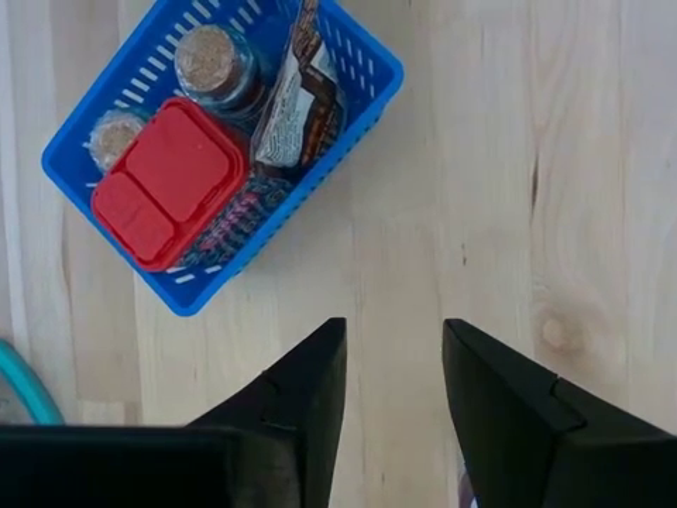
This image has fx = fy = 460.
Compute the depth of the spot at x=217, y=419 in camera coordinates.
6 centimetres

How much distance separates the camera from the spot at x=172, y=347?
29 centimetres

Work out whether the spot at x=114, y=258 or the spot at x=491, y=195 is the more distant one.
the spot at x=114, y=258

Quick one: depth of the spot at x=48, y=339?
30 centimetres

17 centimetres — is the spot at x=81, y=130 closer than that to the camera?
no

